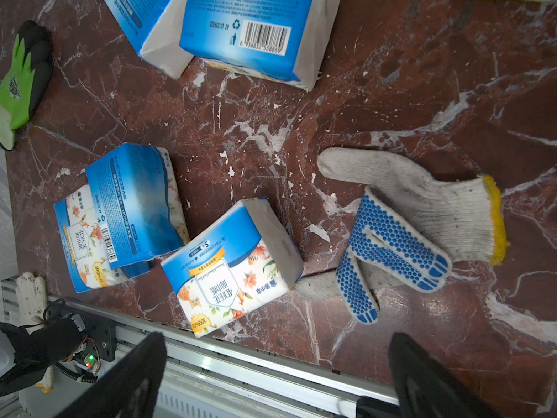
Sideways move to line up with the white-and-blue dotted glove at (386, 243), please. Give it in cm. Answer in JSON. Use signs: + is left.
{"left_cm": -10.2}

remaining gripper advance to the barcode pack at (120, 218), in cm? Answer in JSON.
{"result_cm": 19.1}

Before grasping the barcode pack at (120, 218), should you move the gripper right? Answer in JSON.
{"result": false}

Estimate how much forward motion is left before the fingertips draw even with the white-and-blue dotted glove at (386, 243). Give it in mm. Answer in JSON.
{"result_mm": 123}

